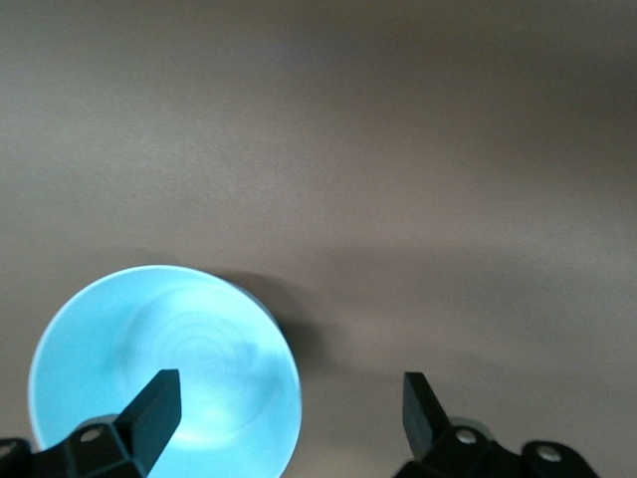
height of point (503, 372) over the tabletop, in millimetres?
0 mm
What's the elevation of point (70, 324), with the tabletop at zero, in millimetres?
40 mm
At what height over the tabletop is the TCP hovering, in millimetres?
43 mm
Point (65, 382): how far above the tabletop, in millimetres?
35 mm
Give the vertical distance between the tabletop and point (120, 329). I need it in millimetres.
16 mm
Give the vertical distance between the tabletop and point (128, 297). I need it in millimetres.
26 mm
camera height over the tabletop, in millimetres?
202 mm
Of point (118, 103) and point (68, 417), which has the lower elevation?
point (118, 103)
